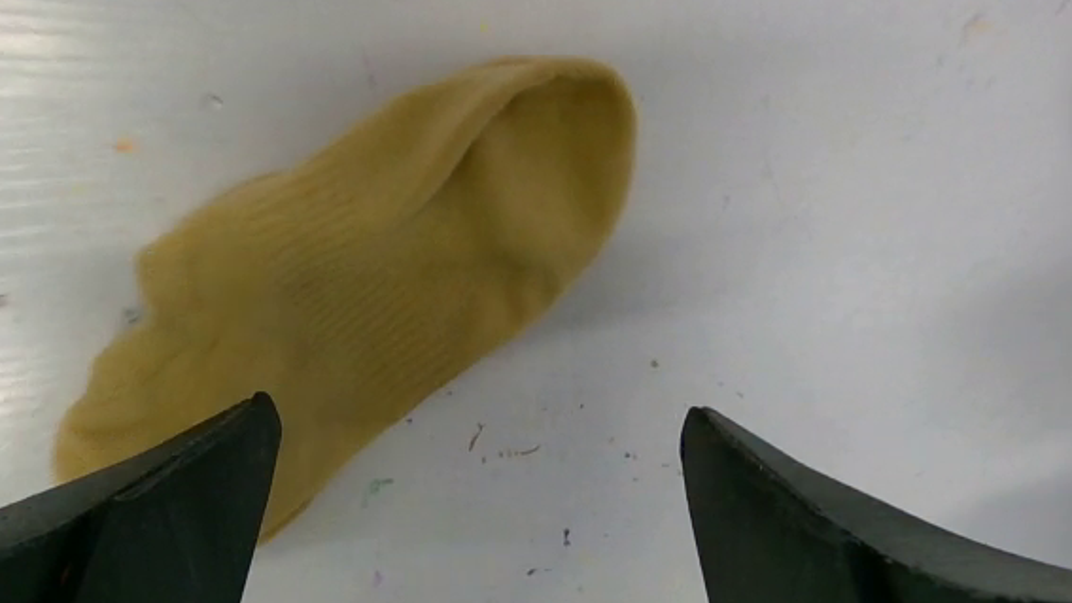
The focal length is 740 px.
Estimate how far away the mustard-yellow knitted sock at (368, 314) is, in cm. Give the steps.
Actual span: about 7.0 cm
Edges: (257, 179), (432, 392)
Span in pixels = sqrt((432 - 257)^2 + (392 - 179)^2) = 276 px
Depth = focal length * actual span / span in pixels = 740 * 7.0 / 276 = 18.8 cm
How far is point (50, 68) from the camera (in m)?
0.153
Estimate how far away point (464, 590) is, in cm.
23.3
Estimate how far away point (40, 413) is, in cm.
17.0
